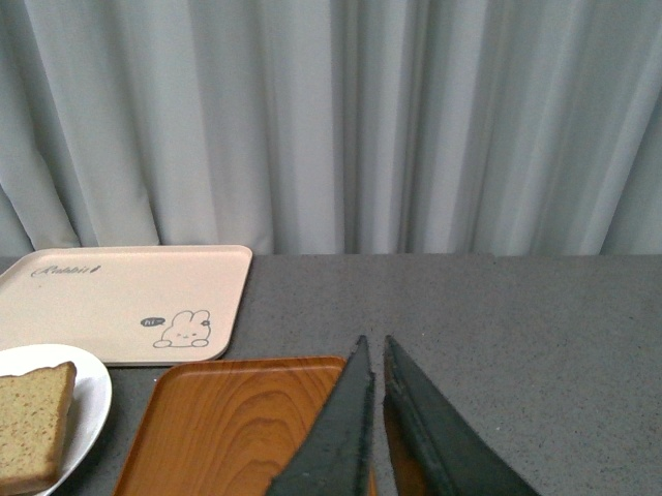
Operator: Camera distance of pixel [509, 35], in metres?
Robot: Estimated at 0.576 metres.
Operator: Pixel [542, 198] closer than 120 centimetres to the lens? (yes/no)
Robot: Yes.
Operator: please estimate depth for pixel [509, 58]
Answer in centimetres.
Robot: I'd say 59.4 centimetres.
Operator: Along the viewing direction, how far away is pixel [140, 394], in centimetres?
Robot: 45.0 centimetres from the camera.
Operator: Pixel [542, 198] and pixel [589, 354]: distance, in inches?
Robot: The distance is about 11.1 inches.
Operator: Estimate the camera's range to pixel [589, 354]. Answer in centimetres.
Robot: I'd say 49.5 centimetres.
